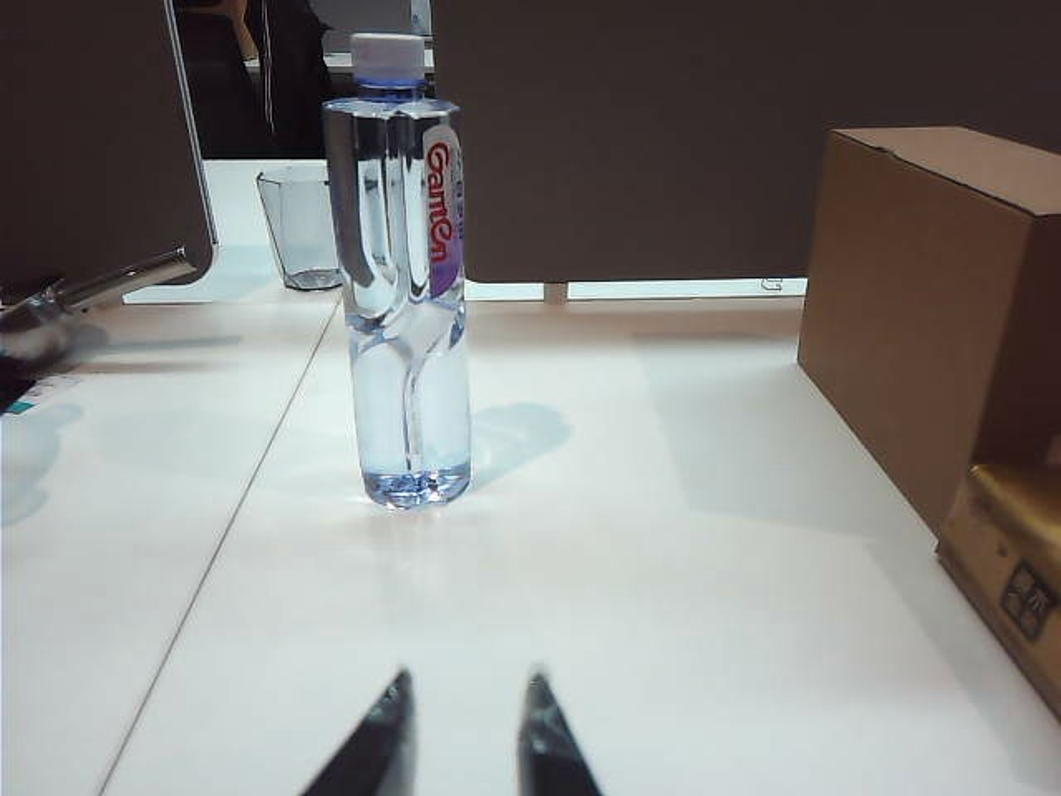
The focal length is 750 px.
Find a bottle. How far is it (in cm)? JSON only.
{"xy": [395, 178], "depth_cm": 33.5}
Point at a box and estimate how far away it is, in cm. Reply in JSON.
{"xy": [930, 335], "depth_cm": 39.2}
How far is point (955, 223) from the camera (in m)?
0.367
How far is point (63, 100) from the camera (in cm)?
56.8
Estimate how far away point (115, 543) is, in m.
0.388
